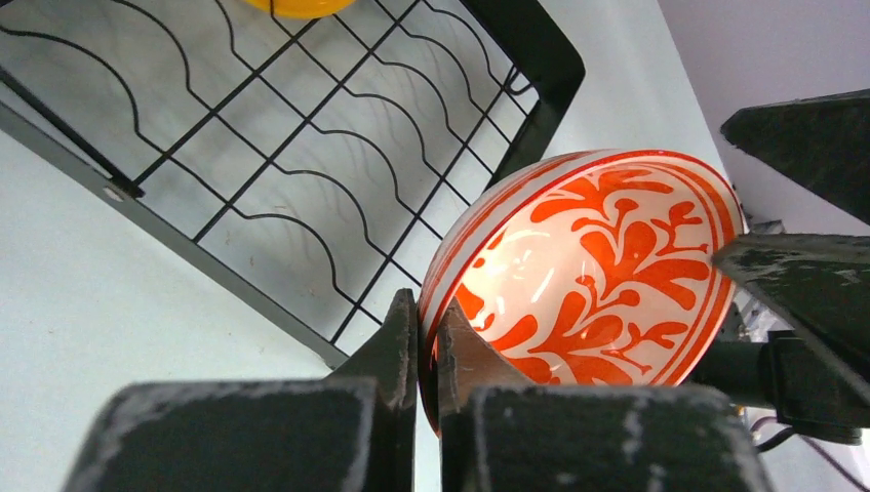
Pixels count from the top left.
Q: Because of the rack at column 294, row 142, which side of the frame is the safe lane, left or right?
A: Right
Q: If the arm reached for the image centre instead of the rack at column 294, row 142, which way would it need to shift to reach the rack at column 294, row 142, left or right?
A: Left
